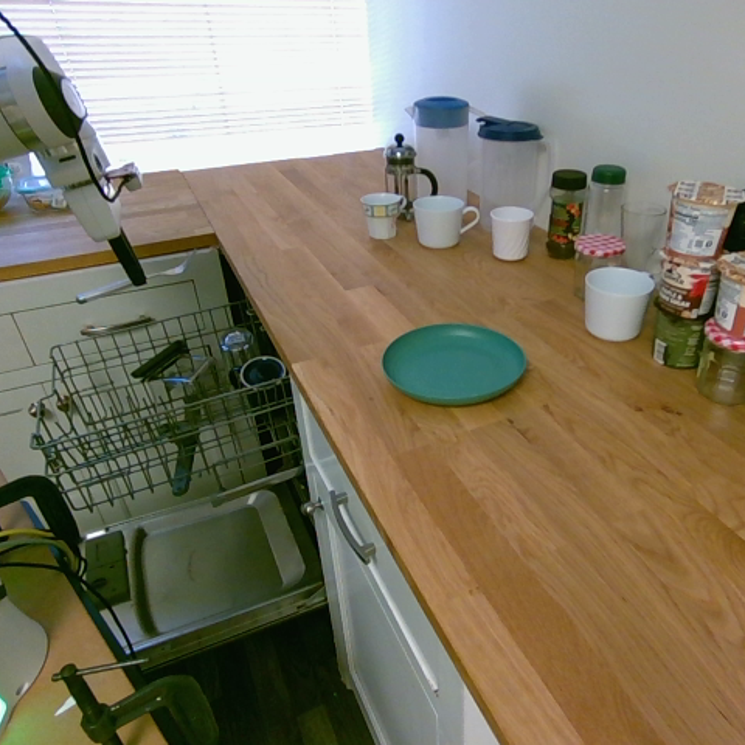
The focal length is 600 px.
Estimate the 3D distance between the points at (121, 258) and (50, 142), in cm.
21.6
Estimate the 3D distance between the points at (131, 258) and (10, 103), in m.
0.28
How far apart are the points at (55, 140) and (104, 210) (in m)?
0.10
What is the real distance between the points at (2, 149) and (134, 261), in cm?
24.1
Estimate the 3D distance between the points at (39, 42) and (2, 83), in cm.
11.4
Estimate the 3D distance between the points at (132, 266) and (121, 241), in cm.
4.4
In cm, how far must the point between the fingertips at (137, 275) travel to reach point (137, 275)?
1.1
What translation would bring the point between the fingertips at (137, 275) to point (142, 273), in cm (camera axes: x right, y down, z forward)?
1.1, -0.1, -0.7
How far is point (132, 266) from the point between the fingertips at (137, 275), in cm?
2.4
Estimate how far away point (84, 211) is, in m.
0.82
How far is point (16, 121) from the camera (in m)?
0.72
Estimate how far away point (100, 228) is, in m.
0.84
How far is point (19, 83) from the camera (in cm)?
71.3
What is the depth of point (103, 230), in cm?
83.9
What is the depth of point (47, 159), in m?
0.83
